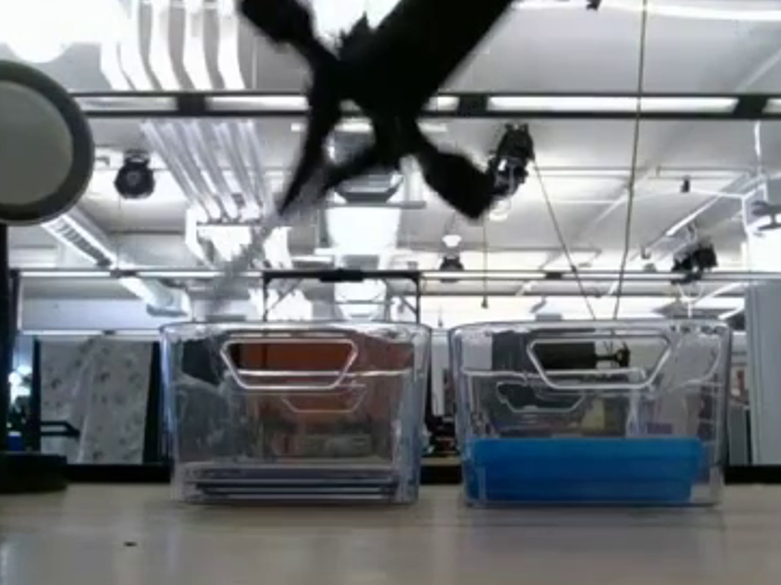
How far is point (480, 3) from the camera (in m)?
0.383
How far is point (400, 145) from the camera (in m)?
0.421
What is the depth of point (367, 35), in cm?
39.0
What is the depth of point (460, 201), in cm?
41.7
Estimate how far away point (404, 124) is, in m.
0.410
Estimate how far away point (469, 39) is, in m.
0.386
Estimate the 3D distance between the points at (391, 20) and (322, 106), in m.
0.059
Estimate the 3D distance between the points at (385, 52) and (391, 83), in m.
0.016
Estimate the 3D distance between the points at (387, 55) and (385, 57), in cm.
0.2
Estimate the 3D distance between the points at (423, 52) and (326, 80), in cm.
5.5
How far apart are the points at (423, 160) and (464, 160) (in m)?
0.030
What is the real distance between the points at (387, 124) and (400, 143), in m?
0.014
